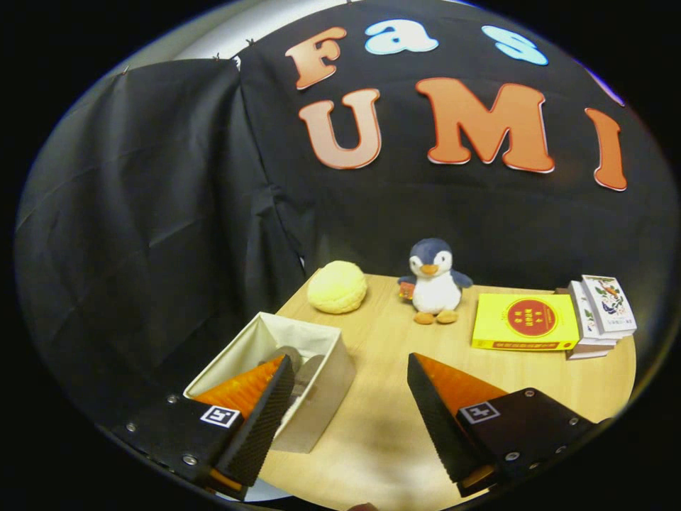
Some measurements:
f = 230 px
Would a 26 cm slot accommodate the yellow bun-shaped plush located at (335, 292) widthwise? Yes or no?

yes

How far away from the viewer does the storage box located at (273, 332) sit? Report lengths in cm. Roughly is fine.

~45 cm

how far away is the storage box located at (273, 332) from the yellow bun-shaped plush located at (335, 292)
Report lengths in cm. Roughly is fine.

~20 cm

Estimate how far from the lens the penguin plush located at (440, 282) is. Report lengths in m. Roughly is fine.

~0.51 m

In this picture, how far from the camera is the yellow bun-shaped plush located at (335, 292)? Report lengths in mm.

~588 mm

